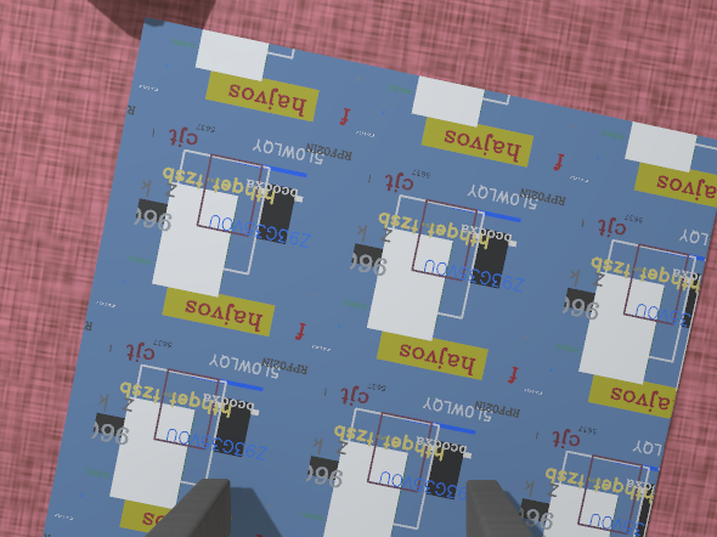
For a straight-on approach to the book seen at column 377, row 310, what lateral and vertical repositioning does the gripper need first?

0.8 centimeters right / 5.0 centimeters up

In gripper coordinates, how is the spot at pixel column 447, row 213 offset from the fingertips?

2.7 centimeters right / 7.7 centimeters up / 1.0 centimeters forward

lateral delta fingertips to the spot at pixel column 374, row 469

0.7 centimeters right

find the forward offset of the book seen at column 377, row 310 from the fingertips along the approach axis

around 1.0 centimeters

